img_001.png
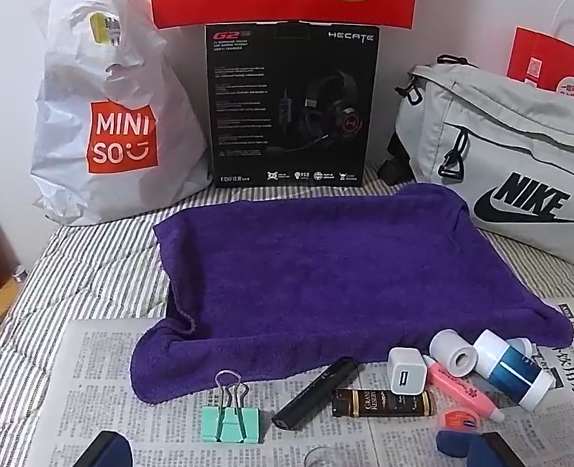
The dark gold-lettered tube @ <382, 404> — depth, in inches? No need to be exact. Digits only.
11
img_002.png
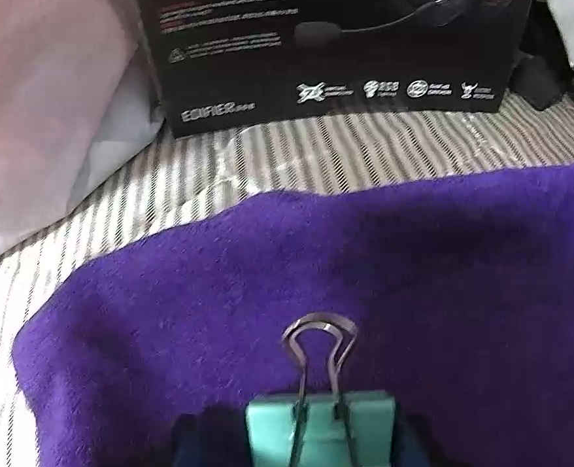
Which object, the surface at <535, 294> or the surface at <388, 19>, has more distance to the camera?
surface at <388, 19>
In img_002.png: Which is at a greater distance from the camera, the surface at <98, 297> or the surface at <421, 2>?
surface at <421, 2>
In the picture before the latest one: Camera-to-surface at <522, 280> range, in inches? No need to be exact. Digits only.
16
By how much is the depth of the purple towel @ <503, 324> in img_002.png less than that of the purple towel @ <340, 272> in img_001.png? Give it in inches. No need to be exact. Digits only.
11
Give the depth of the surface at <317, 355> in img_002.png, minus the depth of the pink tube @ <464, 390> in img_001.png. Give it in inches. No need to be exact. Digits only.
-6
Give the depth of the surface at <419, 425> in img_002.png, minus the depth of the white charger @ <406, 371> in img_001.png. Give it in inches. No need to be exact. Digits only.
-7
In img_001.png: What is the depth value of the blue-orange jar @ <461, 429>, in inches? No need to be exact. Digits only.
9
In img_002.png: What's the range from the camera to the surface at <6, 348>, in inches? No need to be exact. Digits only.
6
